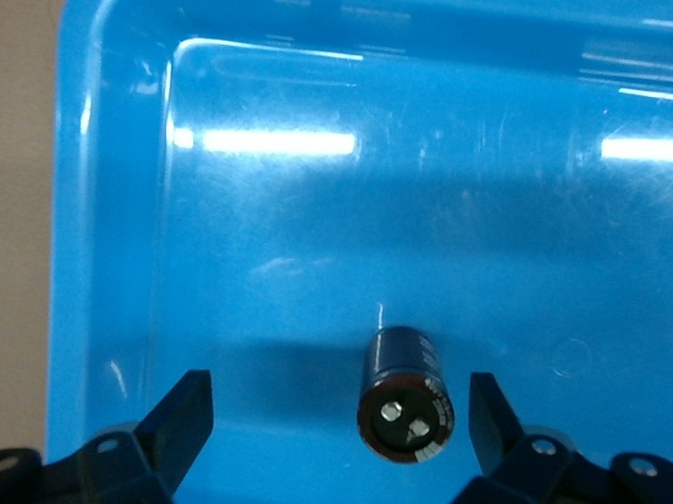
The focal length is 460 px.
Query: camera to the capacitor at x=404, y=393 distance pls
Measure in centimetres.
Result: The camera is 14.0 cm from the capacitor at x=404, y=393.
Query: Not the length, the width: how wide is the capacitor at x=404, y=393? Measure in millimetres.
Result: 27 mm wide.
